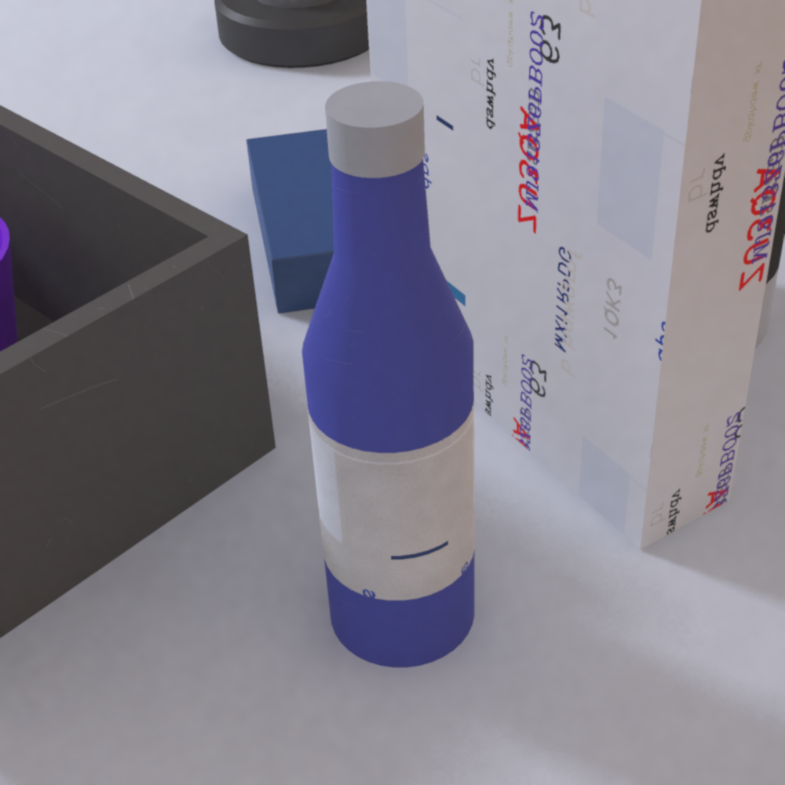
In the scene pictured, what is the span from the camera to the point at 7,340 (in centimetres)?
62.7

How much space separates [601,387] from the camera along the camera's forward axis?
0.55 metres

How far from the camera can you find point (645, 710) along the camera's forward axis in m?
0.51

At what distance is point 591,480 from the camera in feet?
1.91

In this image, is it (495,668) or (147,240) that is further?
(147,240)

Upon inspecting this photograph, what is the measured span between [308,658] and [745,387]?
210 mm

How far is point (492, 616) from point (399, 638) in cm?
4.9

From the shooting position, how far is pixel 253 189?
2.630 ft

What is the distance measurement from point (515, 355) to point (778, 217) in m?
0.14

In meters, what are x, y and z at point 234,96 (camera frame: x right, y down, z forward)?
(-0.109, -0.204, 0.913)

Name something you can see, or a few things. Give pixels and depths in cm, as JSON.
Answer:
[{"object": "bottle", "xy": [390, 396], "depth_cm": 43.8}]

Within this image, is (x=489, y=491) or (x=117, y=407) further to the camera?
(x=489, y=491)

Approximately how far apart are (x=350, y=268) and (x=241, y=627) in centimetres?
18.8

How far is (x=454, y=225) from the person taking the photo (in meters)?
0.60

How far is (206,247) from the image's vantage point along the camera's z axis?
548 millimetres

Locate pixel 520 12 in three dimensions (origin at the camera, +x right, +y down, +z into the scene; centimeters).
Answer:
(4.8, -14.2, 49.5)

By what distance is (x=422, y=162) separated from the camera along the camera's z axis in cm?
41.3

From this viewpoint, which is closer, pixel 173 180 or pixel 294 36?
pixel 173 180
